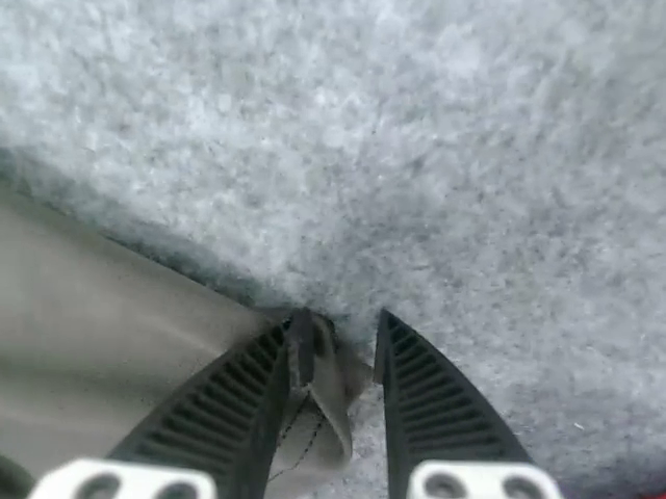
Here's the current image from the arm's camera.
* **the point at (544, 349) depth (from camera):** 13.0 cm
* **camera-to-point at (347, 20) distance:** 9.9 cm
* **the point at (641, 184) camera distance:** 11.2 cm
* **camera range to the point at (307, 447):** 13.5 cm
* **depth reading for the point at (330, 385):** 12.2 cm
